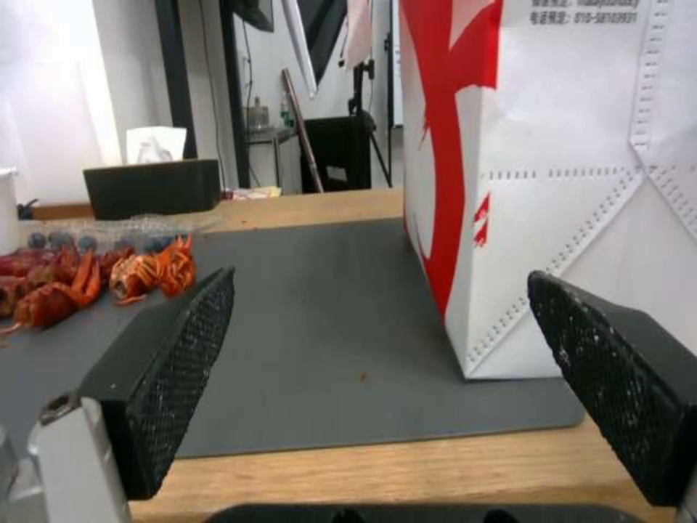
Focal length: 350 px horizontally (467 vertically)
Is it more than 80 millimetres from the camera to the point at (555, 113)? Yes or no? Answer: yes
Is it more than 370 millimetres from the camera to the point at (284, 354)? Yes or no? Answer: no
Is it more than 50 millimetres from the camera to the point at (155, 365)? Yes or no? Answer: yes
